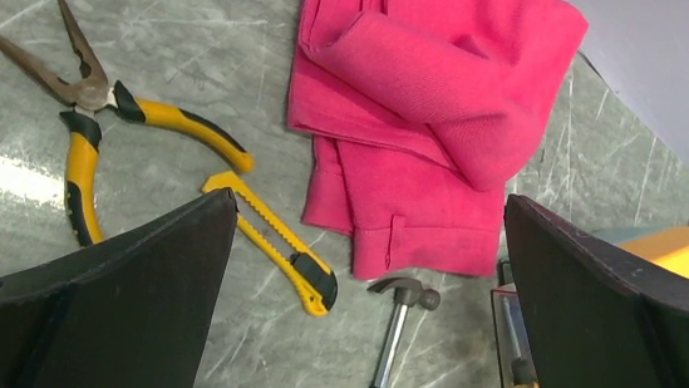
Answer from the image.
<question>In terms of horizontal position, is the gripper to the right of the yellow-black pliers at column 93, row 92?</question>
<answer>yes</answer>
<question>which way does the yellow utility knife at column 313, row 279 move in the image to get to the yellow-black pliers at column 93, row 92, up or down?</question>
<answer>up</answer>
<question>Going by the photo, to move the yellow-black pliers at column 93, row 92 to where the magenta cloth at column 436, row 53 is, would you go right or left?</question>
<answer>right</answer>
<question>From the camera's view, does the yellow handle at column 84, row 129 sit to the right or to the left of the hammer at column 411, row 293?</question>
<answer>left</answer>
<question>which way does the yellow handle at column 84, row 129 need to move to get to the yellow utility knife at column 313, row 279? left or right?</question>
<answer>right</answer>
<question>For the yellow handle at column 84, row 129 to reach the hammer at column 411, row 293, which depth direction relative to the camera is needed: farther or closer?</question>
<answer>farther</answer>
